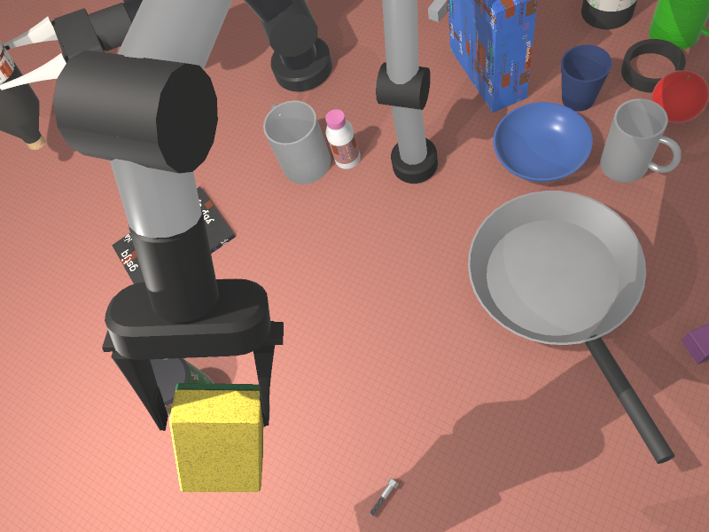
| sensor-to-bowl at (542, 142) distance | 1.01 metres. |
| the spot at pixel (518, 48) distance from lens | 0.94 metres. |
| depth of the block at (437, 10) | 1.15 metres. |
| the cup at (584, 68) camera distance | 1.02 metres. |
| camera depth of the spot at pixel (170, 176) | 0.34 metres. |
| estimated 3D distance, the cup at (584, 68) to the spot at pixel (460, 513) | 0.72 metres. |
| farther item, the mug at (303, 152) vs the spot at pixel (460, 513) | The mug at (303, 152). |
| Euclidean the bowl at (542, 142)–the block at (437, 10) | 0.34 metres. |
